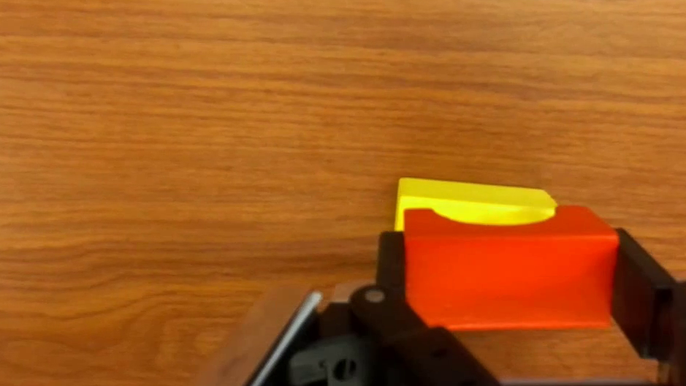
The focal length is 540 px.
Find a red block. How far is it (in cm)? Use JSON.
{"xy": [519, 276], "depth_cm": 15.4}
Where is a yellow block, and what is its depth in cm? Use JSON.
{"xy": [464, 202], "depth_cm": 19.7}
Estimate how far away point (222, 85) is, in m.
0.214
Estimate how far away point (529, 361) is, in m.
0.253
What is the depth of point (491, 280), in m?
0.154
